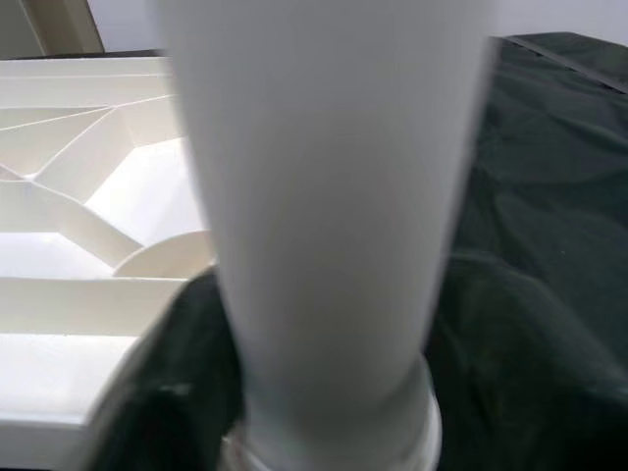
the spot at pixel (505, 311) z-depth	6.1 cm
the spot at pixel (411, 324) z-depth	5.9 cm
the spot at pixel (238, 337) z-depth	6.4 cm
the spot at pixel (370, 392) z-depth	6.2 cm
